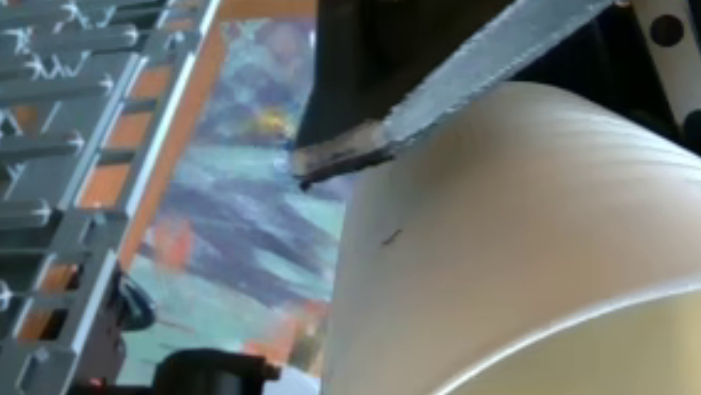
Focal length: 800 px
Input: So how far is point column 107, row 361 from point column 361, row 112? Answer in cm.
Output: 51.4 cm or so.
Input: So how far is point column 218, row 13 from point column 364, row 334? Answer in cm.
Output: 83.8 cm or so.
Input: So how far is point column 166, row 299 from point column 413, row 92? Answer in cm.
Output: 115.6 cm or so.
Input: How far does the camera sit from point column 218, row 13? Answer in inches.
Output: Depth: 35.1 in.
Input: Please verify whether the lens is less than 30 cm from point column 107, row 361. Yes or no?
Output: no
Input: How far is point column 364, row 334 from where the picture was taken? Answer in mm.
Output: It's 97 mm away.
